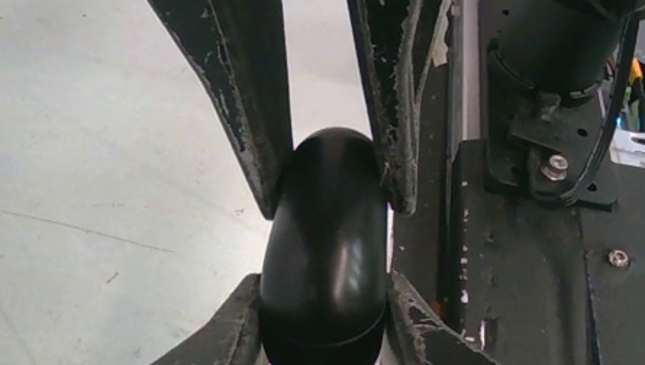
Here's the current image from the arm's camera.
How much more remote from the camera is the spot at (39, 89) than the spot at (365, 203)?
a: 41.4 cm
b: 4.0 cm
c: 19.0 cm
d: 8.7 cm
c
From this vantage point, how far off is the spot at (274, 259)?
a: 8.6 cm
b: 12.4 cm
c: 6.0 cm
b
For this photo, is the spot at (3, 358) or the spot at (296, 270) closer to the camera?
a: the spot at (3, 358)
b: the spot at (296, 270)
b
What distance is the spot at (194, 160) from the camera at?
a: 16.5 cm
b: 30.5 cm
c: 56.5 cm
b
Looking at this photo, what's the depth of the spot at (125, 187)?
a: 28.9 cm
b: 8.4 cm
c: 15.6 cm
a
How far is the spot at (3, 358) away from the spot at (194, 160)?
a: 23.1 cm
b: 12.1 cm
b
